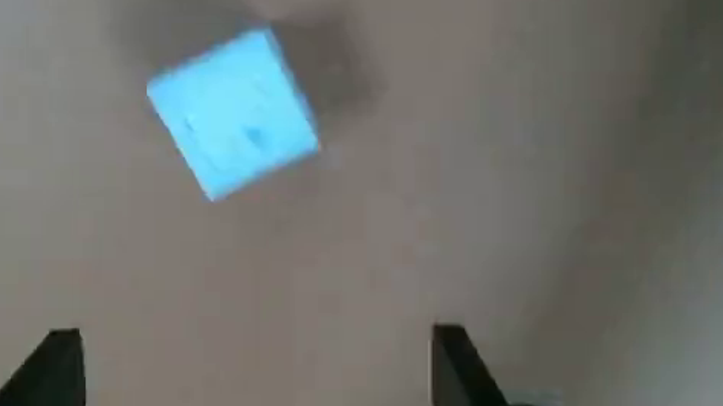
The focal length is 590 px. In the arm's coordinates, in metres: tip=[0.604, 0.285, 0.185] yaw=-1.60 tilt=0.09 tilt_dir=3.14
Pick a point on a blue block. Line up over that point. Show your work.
Blue block: pixel (234, 112)
Going straight down, the gripper lands at: (280, 153)
Offset right in the picture ≈ -0.019 m
Offset up in the picture ≈ 0.034 m
Picture right, in the arm's axes = (cos(yaw), sin(yaw)) = (cos(-1.60), sin(-1.60)) = (-0.029, -1.000)
Picture up, in the arm's axes = (-sin(yaw), cos(yaw)) = (1.000, -0.029)
Move = offset right × picture right + offset up × picture up = -0.019 × (-0.029, -1.000) + 0.034 × (1.000, -0.029) = (0.035, 0.018) m
New position = tip + move = (0.604, 0.285) + (0.035, 0.018) = (0.639, 0.303) m
Length of the move = √(0.035² + 0.018²) = 0.039 m
Lined up already (within 0.02 m)? 0.039 ≥ 0.02, so no
